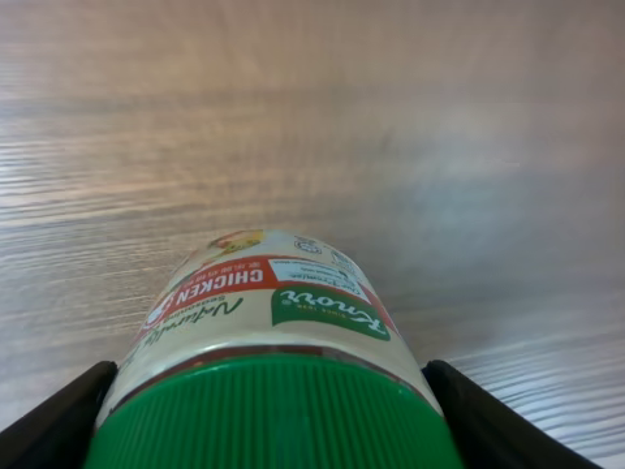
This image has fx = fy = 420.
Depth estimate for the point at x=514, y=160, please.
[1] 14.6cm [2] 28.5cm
2
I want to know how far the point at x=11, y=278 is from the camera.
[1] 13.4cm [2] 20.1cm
2
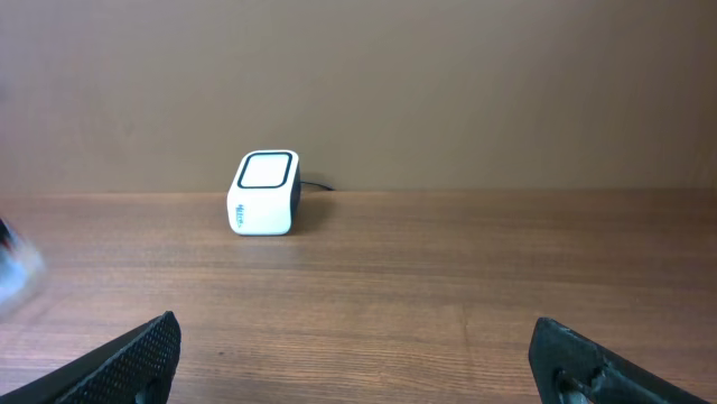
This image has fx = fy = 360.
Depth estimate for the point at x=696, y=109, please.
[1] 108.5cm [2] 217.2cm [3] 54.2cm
3
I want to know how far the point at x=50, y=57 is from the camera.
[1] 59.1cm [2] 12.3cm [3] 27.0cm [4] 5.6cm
1
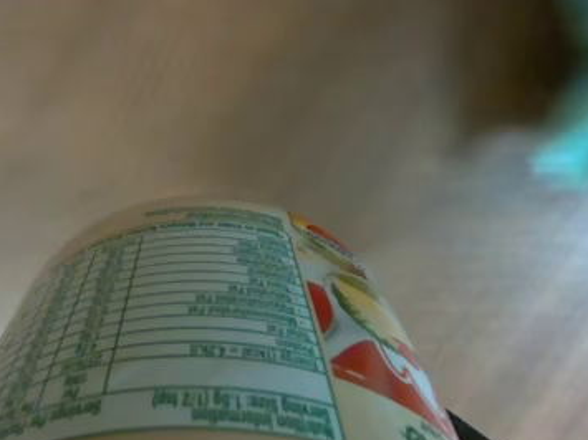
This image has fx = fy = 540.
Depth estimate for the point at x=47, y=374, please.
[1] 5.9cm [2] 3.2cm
1
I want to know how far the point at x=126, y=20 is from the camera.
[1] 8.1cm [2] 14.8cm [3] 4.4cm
2
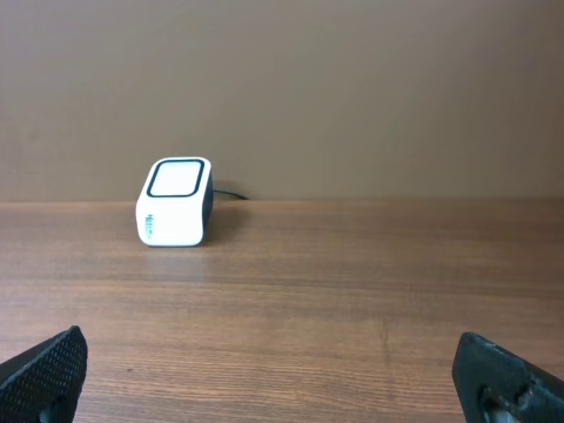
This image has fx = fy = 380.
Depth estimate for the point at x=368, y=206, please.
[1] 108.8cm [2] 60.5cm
2
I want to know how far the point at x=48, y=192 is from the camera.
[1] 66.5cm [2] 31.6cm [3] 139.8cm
1
